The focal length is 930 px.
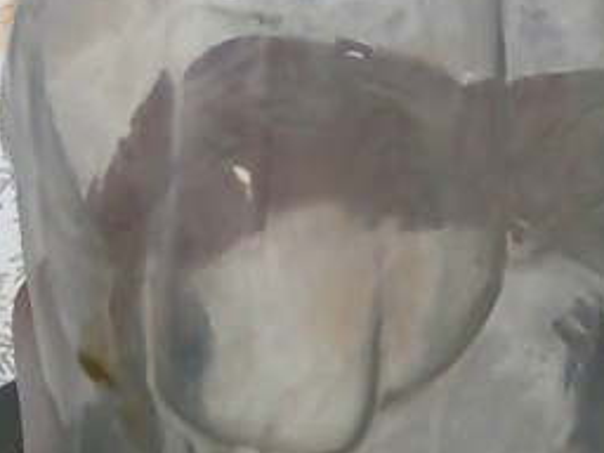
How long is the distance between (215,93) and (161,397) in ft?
0.08

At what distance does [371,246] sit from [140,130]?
21mm

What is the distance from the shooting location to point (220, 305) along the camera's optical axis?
75 millimetres

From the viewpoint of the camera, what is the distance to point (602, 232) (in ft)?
0.25

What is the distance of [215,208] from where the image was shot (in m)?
0.07

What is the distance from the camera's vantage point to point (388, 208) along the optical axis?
7.2 cm

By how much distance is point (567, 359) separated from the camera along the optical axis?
7.8 centimetres

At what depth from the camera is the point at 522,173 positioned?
0.242ft

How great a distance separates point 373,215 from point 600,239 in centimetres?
2.0

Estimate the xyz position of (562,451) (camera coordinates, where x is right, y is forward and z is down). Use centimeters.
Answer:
(2.3, 8.0, 2.0)

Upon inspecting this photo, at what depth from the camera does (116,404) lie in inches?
3.18

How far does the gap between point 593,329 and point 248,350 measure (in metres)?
0.03

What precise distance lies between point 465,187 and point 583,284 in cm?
1.4

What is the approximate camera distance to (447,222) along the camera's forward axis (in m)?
0.07

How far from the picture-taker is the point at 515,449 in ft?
0.26

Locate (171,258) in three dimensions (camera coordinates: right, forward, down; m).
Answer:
(-0.010, 0.076, 0.003)

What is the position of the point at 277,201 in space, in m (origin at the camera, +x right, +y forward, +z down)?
(-0.002, 0.073, -0.002)
